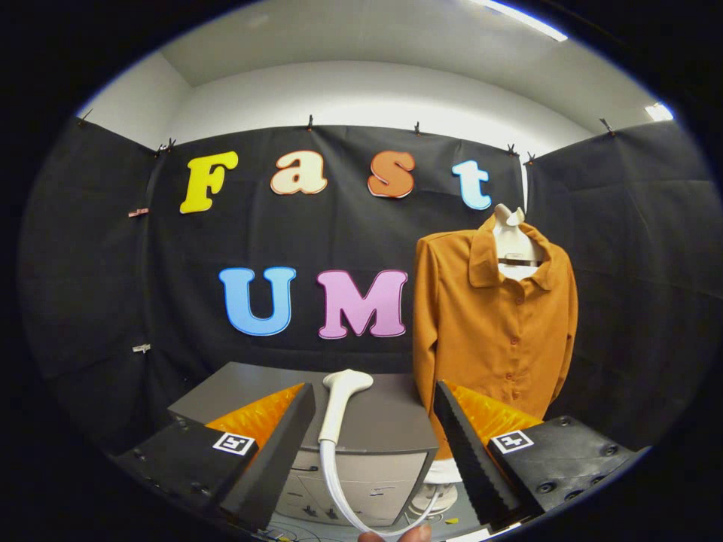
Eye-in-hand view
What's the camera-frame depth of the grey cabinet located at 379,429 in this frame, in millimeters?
356 millimeters

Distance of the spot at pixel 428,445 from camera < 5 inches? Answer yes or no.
No

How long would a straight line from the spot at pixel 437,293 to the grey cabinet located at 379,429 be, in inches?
12.3 inches

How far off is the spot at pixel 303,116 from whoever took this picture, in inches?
36.8 inches

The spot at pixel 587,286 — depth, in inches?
26.2 inches

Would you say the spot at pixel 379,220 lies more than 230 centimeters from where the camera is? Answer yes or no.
No

